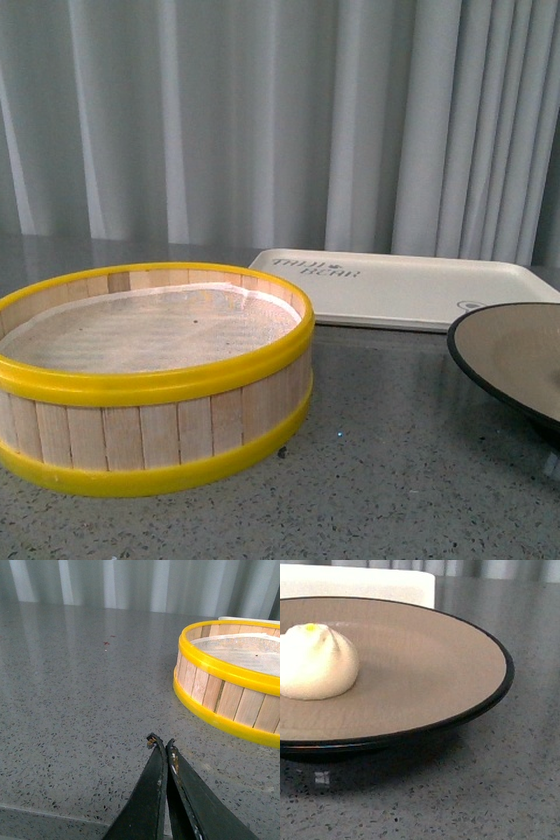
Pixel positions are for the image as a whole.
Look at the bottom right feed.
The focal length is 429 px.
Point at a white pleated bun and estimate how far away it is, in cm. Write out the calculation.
Location: (312, 663)
Endpoints: (311, 623), (311, 700)
Size in the image = 700 - 623 = 77 px
Actual size: about 4.5 cm
Distance = focal length * actual size / size in the image = 429 * 4.5 / 77 = 25.1 cm
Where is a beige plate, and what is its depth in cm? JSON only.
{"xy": [425, 663], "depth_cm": 29.6}
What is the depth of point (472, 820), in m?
0.207
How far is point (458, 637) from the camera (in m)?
0.298
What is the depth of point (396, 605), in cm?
34.0
